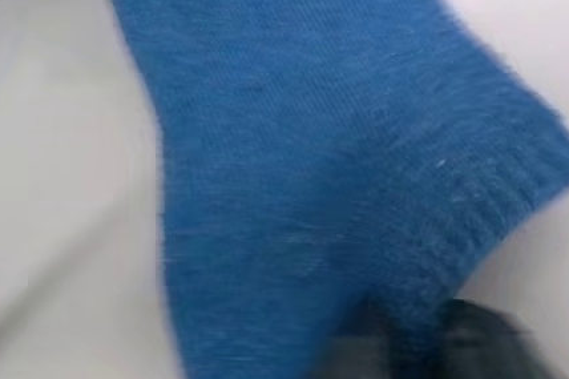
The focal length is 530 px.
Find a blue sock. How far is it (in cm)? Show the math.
Pixel: (351, 148)
Opposite edges: (164, 200), (547, 200)
Size in the image = 547 - 164 = 383 px
Physical size ≈ 7.4 cm
Depth = focal length * physical size / size in the image = 530 * 7.4 / 383 = 10.2 cm
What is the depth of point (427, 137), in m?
0.10
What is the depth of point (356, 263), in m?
0.09
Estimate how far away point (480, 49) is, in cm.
10.5
